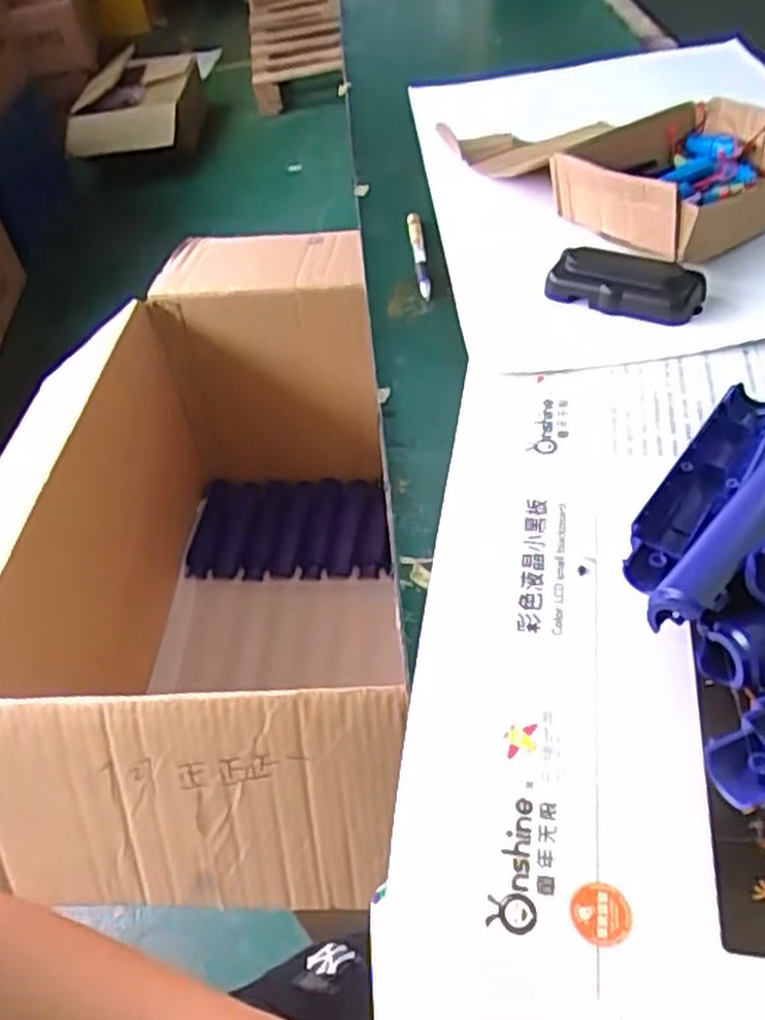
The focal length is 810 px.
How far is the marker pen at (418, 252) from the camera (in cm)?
66.9
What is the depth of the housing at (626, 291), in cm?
58.3
